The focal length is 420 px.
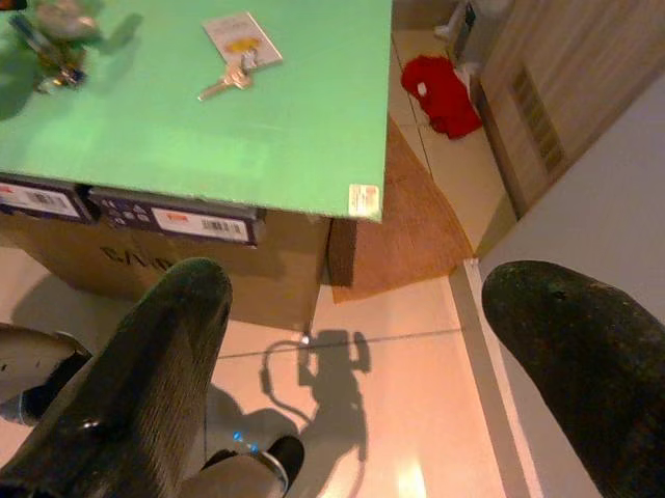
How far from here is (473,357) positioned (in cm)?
80.0

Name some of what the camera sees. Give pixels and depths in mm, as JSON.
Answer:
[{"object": "tiled floor", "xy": [394, 415], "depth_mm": 759}]

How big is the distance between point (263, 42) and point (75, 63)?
0.549 ft

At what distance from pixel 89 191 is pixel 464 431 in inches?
28.22

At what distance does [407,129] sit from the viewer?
1.016 metres

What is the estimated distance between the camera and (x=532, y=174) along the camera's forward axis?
0.830 meters

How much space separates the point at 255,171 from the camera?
332mm

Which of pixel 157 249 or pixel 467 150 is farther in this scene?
pixel 467 150

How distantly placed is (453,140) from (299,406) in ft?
2.279

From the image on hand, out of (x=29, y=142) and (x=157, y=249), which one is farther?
(x=157, y=249)

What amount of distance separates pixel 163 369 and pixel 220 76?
1.189 ft

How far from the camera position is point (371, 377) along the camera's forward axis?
2.577 feet

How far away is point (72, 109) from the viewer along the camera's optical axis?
34.9 centimetres

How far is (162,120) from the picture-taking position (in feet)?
1.146

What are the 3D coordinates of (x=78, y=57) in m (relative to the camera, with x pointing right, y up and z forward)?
(-0.224, 0.170, 0.373)

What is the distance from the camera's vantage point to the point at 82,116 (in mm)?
347

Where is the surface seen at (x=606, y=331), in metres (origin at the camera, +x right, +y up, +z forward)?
(0.044, -0.014, 0.066)

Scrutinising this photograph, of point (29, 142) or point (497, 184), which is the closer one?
point (29, 142)
